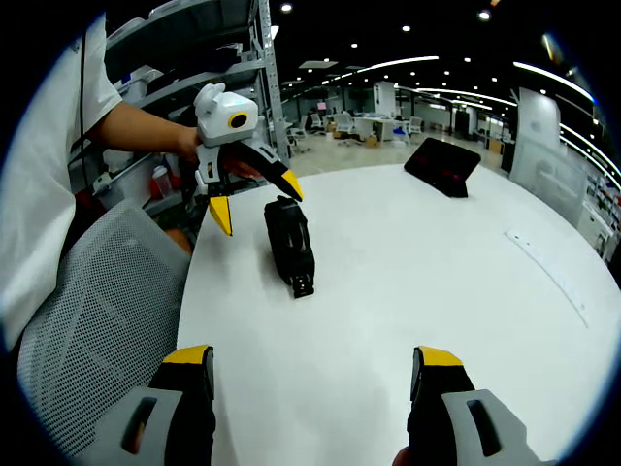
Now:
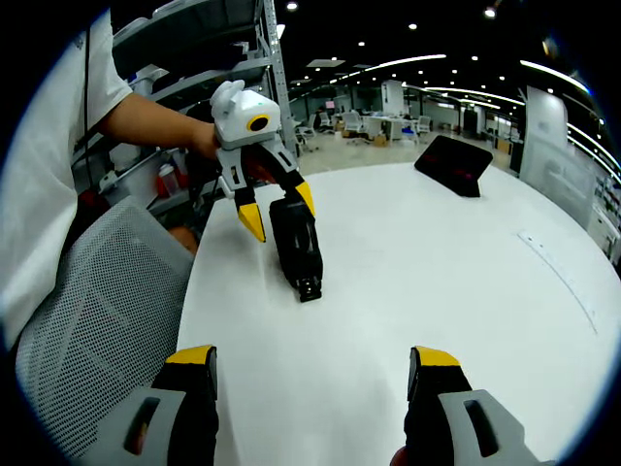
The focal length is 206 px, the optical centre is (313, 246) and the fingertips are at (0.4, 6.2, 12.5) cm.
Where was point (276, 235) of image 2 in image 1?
[270, 235]
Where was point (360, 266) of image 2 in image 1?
[351, 265]
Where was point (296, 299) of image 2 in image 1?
[290, 296]
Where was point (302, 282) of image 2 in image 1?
[295, 280]
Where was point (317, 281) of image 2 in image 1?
[309, 278]
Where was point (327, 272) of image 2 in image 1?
[319, 270]
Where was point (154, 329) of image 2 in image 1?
[152, 329]
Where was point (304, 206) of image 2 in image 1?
[296, 207]
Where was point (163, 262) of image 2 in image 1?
[160, 263]
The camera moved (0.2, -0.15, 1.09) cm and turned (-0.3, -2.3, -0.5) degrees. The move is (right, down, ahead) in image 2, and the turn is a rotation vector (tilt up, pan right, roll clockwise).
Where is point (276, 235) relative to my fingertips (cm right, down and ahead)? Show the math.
Same point in image 1: (270, 235)
Lens distortion: small
With the camera's turn undone = (270, 235) rotated by (0.3, 2.3, 0.5) degrees = (279, 234)
Shift in x = 279 − 276 = 3 px, too small to triangulate
Depth by eye ≈ 22.2 cm
Right of the camera = (x − centre x) × depth ÷ focal length = (276 − 313) × 22.2 ÷ 206 = -4.0 cm
Down from the camera = (y − centre y) × depth ÷ focal length = (235 − 246) × 22.2 ÷ 206 = -1.2 cm
Offset = (right, down, depth) − fingertips = (-4.0, -1.2, 22.2) − (0.4, 6.2, 12.5) = (-4.4, -7.4, 9.7) cm
Would the fingertips close on that exact spot? no
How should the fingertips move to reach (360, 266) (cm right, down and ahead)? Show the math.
Same point in image 1: (351, 265)
Lens distortion: small
With the camera's turn undone = (351, 265) rotated by (0.3, 2.3, 0.5) degrees = (359, 264)
Shift in y = 264 − 266 = -2 px, too small to triangulate
Depth by eye ≈ 24.8 cm
Right of the camera = (x − centre x) × depth ÷ focal length = (360 − 313) × 24.8 ÷ 206 = 5.7 cm
Down from the camera = (y − centre y) × depth ÷ focal length = (266 − 246) × 24.8 ÷ 206 = 2.4 cm
Offset = (right, down, depth) − fingertips = (5.7, 2.4, 24.8) − (0.4, 6.2, 12.5) = (5.3, -3.8, 12.3) cm
Would the fingertips close on that exact spot? no
